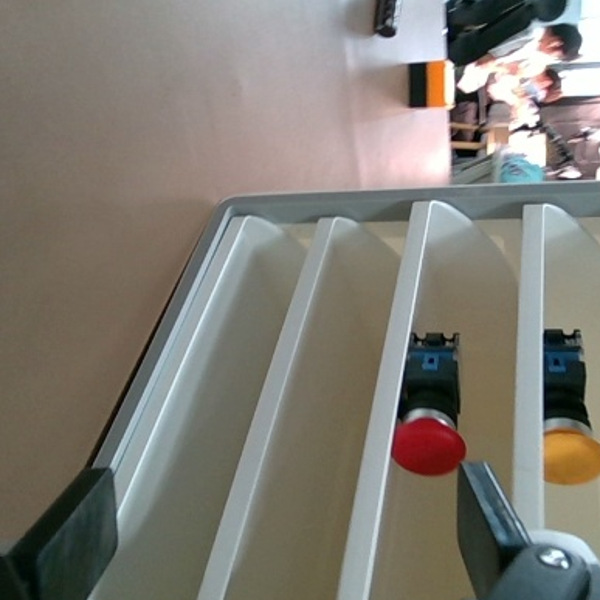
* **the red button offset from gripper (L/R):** 59 mm to the right
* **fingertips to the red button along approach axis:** 124 mm
